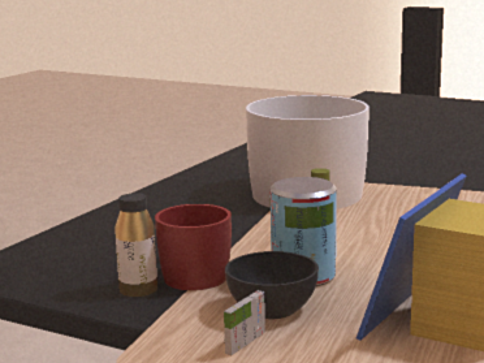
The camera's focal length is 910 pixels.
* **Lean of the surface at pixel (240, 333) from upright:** 0°
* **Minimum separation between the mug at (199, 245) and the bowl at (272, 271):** 3.5 centimetres
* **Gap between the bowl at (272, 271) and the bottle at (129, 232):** 9.3 centimetres
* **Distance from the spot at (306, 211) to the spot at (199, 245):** 12.2 centimetres
